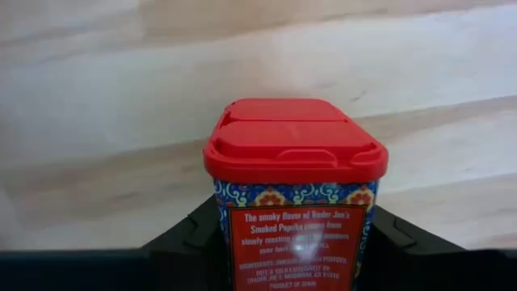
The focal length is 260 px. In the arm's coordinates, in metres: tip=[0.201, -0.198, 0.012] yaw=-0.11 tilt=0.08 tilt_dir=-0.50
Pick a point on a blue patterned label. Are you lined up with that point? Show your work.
Blue patterned label: pixel (295, 198)
Where the gripper would land: (285, 193)
Gap right in the image: about -0.005 m (measured parallel to the ground, though from here the point appears right of the landing spot)
Gap up in the image: about 0.026 m
Image right, in the arm's axes = (cos(yaw), sin(yaw)) = (cos(-0.11), sin(-0.11)) = (0.994, -0.110)
Image up, in the arm's axes = (-sin(yaw), cos(yaw)) = (0.110, 0.994)
Move = gap right * image right + gap up * image up = -0.005 * (0.994, -0.110) + 0.026 * (0.110, 0.994) = (-0.002, 0.026) m
Target = tip + move = (0.201, -0.198) + (-0.002, 0.026) = (0.199, -0.172) m
Length of the move = sqrt((-0.002)^2 + 0.026^2) = 0.026 m
Lined up (within 0.02 m)? 0.026 >= 0.02, so no
